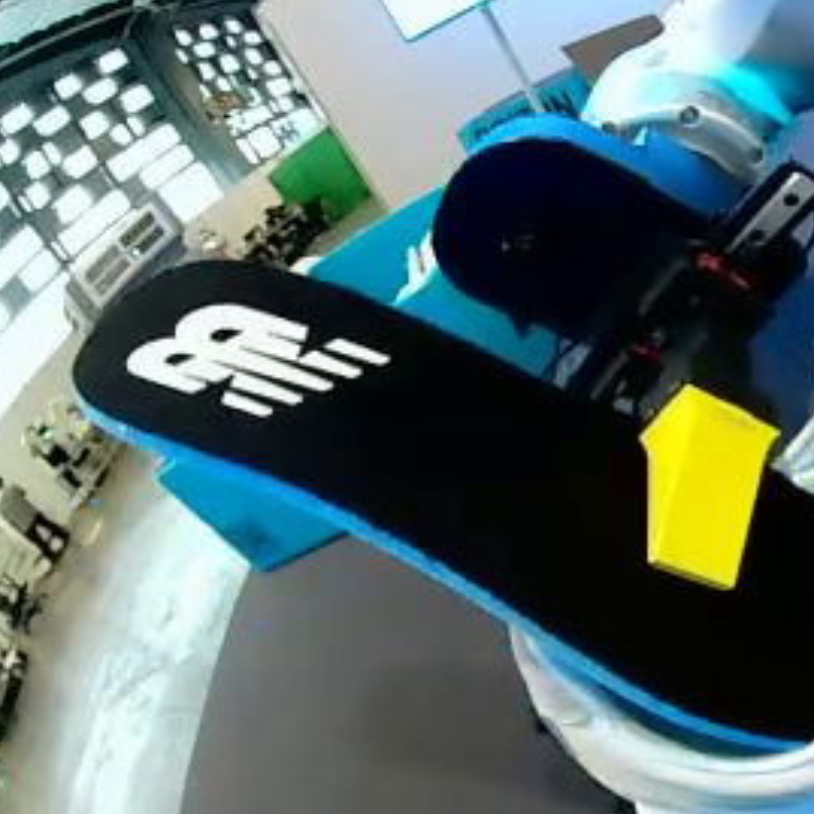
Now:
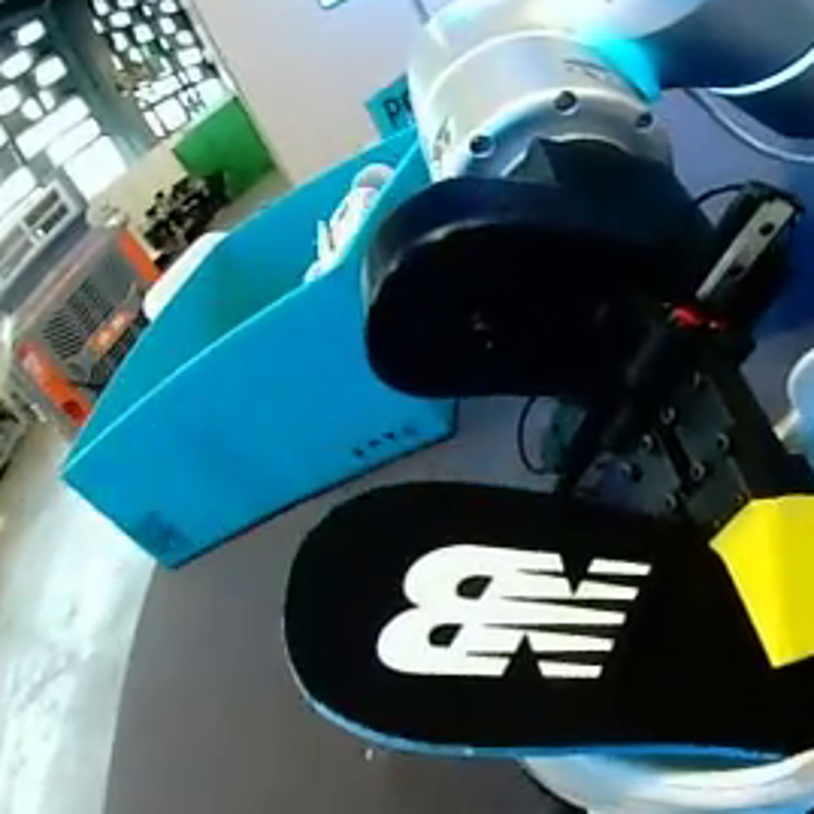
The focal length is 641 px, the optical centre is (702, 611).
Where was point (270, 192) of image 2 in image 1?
[366, 218]
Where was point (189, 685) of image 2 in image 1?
[272, 678]
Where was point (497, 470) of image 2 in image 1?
hidden
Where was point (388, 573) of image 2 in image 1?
moved
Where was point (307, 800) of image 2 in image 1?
[374, 789]
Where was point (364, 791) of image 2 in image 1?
[430, 782]
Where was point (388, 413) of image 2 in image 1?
hidden
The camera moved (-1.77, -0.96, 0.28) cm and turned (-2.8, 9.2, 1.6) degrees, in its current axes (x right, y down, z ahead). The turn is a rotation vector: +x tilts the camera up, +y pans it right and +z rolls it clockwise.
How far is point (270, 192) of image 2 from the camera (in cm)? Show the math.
In image 1: (366, 218)
Lens distortion: too large to triangulate
Estimated depth ≈ 379.6 cm
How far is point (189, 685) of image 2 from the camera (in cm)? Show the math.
In image 1: (272, 678)
Lens distortion: too large to triangulate
Estimated depth ≈ 33.0 cm
